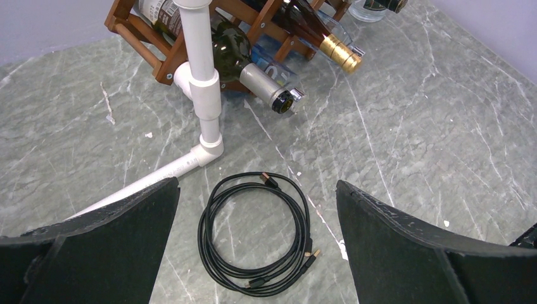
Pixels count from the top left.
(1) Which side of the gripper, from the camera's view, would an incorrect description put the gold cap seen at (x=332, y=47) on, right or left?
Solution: left
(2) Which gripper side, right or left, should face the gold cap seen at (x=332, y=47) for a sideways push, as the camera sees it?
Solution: right
